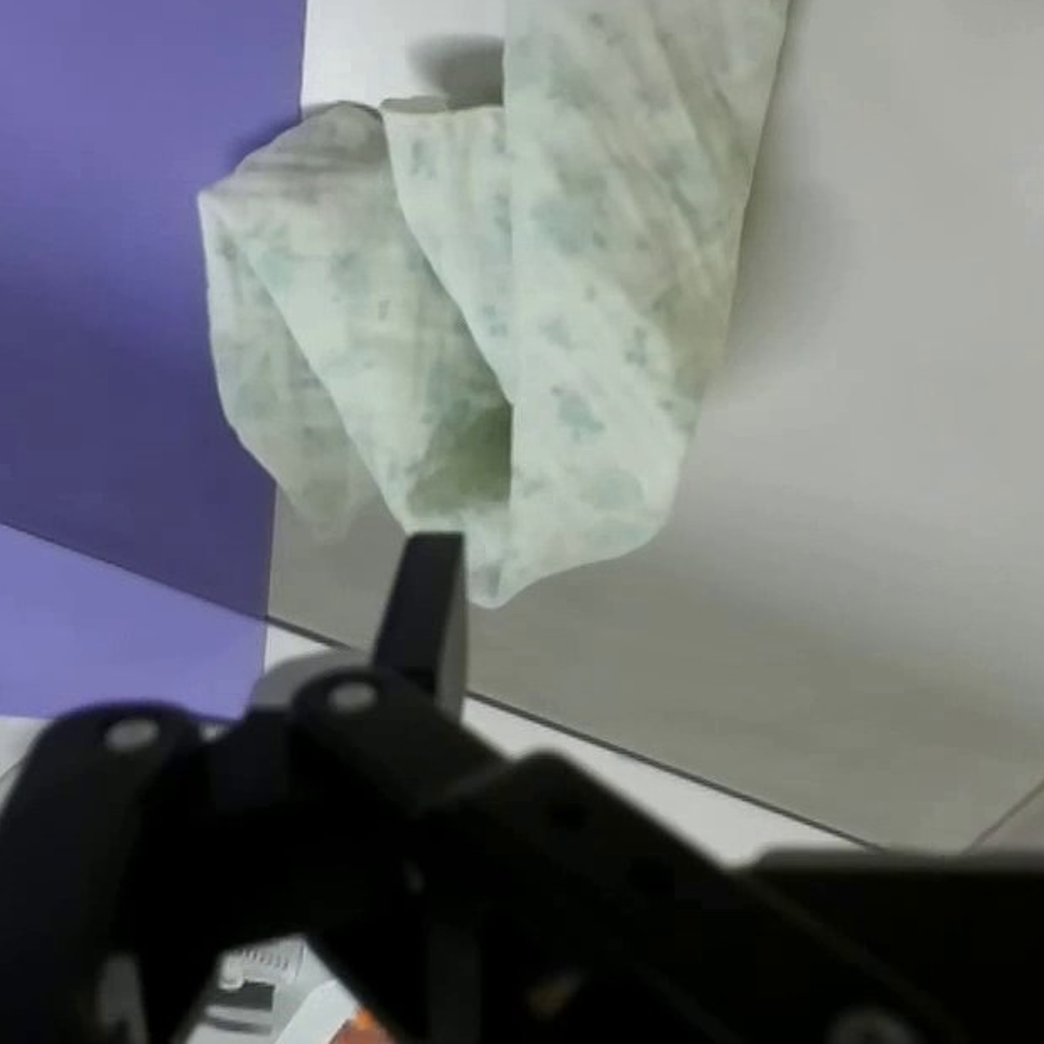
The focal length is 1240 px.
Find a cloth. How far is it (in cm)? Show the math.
Position in the image: (473, 262)
Opposite edges: (268, 146), (738, 237)
Size in pixels = √((738 − 268)² + (237 − 146)²) = 479 px
Physical size ≈ 12.5 cm
Depth = focal length × physical size ÷ size in pixels = 1240 × 12.5 ÷ 479 = 32.4 cm
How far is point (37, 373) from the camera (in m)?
0.370
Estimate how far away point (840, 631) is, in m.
0.450
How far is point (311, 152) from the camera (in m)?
0.324
